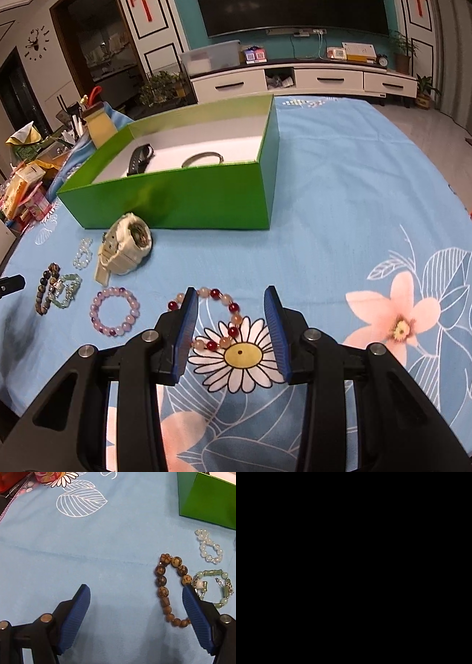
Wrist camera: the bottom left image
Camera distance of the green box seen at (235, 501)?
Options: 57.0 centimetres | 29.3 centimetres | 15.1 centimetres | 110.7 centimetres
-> 15.1 centimetres
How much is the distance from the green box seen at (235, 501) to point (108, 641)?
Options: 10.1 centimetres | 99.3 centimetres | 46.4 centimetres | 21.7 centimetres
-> 21.7 centimetres
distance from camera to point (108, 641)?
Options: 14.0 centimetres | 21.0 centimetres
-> 14.0 centimetres
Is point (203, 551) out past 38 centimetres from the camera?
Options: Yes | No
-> No
